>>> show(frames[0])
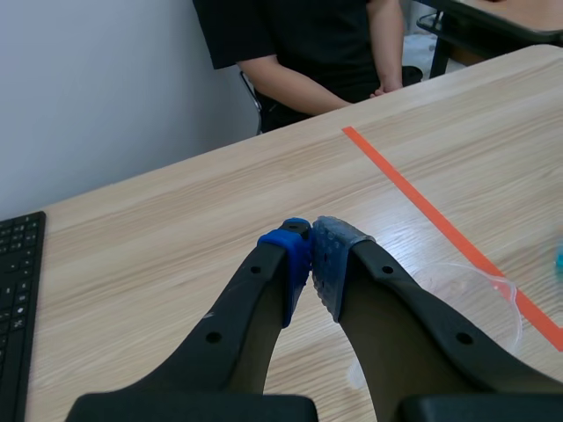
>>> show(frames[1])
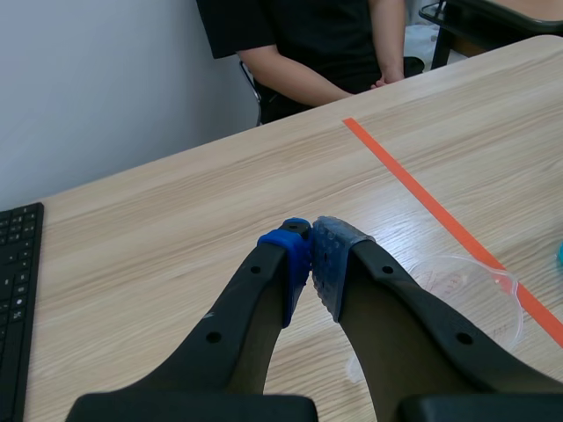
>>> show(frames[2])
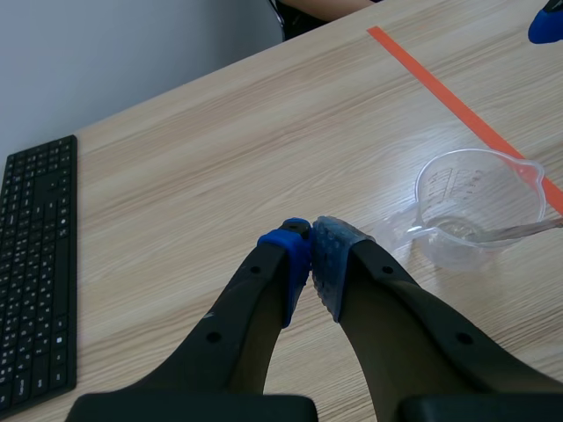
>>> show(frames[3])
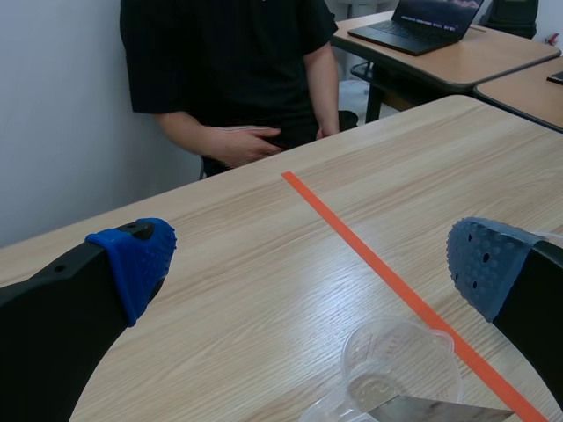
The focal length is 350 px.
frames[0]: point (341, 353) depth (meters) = 0.357
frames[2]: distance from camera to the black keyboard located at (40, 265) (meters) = 0.433
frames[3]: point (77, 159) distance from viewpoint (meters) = 0.812
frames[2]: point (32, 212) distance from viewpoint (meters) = 0.484
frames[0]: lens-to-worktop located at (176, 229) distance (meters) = 0.503
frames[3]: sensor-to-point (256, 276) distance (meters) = 0.458
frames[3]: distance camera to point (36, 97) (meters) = 0.687
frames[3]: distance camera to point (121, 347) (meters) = 0.389
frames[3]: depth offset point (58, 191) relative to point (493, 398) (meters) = 0.466
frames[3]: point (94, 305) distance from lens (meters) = 0.081
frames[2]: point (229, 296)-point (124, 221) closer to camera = point (229, 296)
